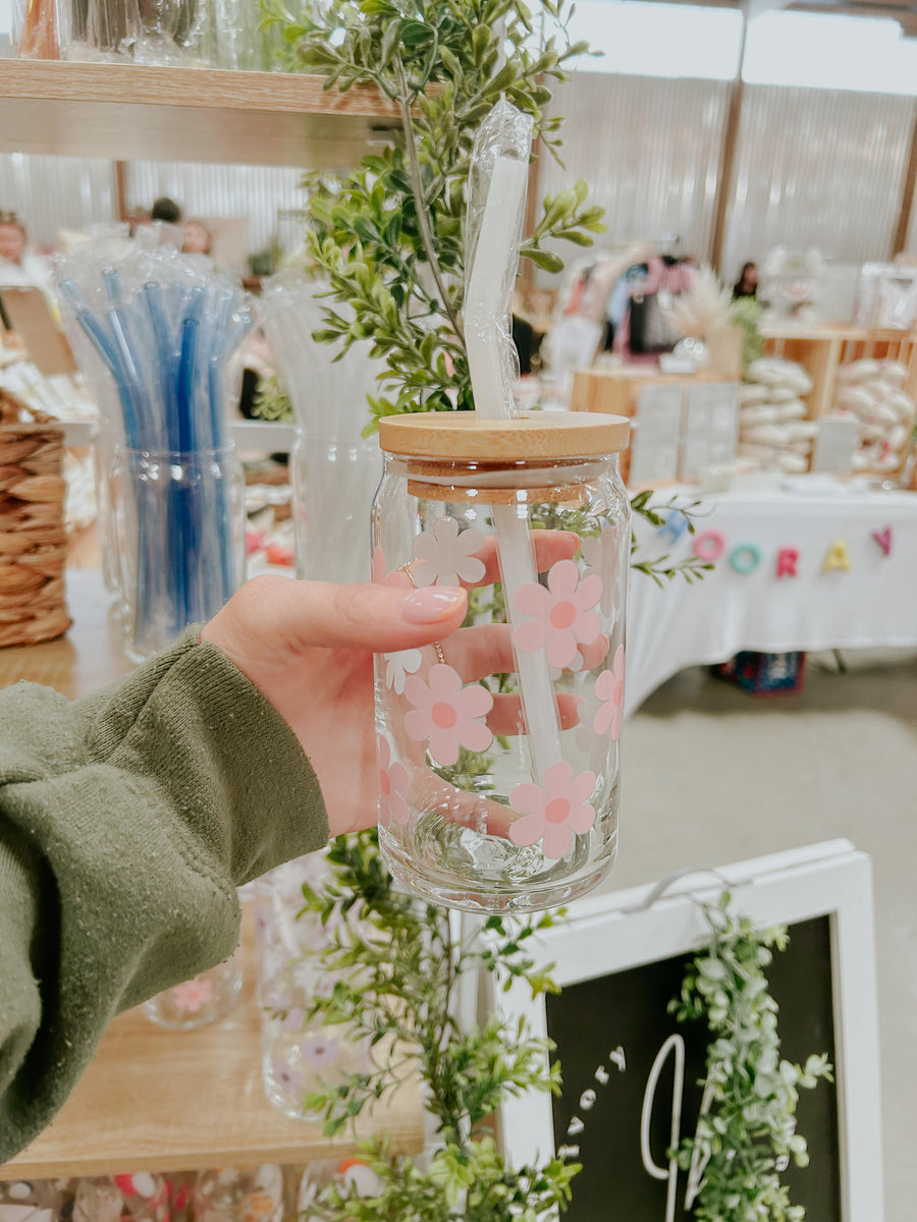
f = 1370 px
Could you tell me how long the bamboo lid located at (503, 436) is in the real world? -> ~7.0 centimetres
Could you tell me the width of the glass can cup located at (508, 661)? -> ~7.8 centimetres
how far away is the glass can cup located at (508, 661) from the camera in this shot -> ~45.6 centimetres
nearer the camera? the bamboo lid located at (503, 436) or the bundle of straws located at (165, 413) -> the bamboo lid
